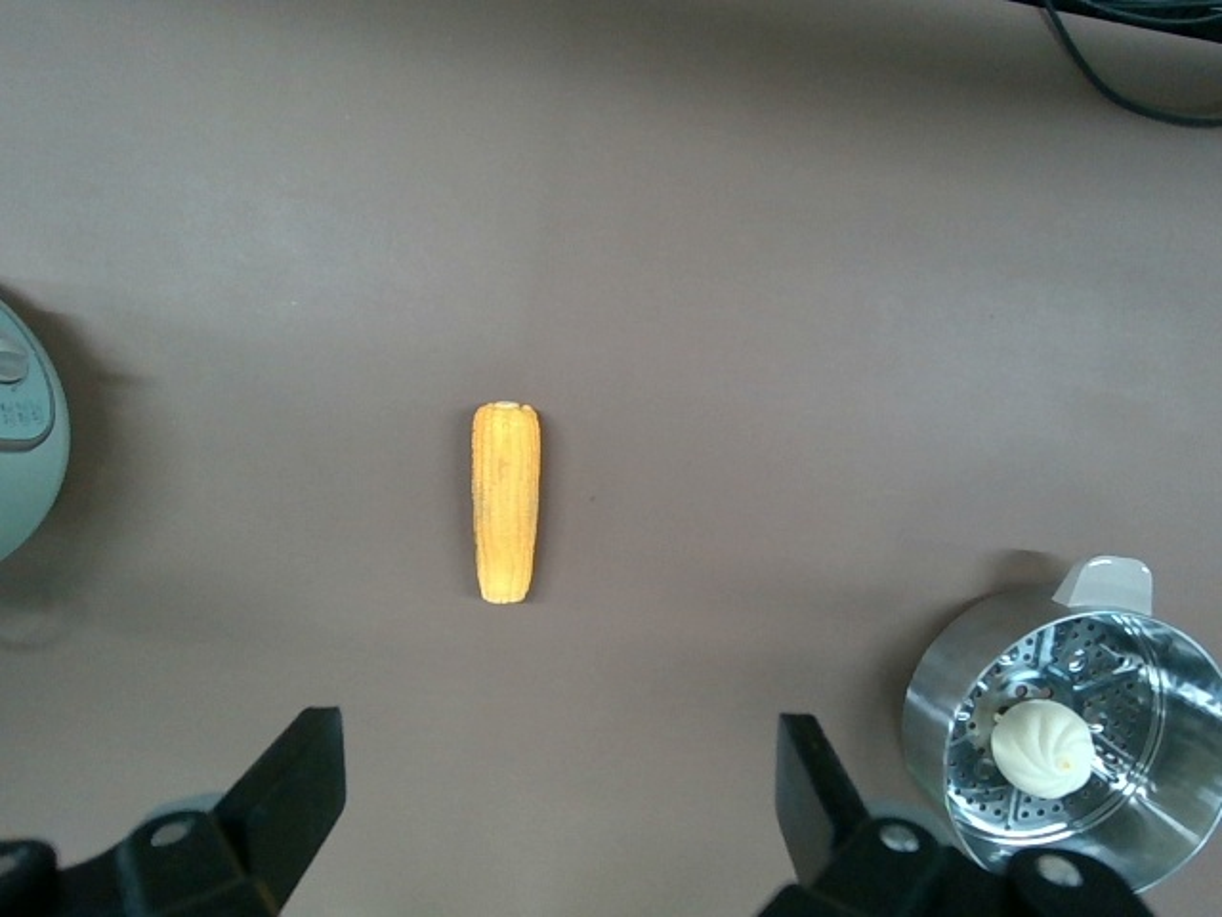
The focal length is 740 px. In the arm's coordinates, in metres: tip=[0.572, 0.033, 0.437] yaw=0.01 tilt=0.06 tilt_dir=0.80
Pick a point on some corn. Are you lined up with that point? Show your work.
Corn: at (506, 425)
Where the gripper would land: (575, 494)
Error right in the picture ≈ -0.049 m
Error up in the picture ≈ 0.058 m
Picture right, in the arm's axes = (cos(yaw), sin(yaw)) = (cos(0.01), sin(0.01)) = (1.000, 0.010)
Picture up, in the arm's axes = (-sin(yaw), cos(yaw)) = (-0.010, 1.000)
Move = error right × picture right + error up × picture up = -0.049 × (1.000, 0.010) + 0.058 × (-0.010, 1.000) = (-0.050, 0.058) m
Goal = tip + move = (0.572, 0.033) + (-0.050, 0.058) = (0.522, 0.091) m
Length of the move = √((-0.050)² + 0.058²) = 0.077 m
Lined up (within 0.02 m)? 0.077 ≥ 0.02, so no
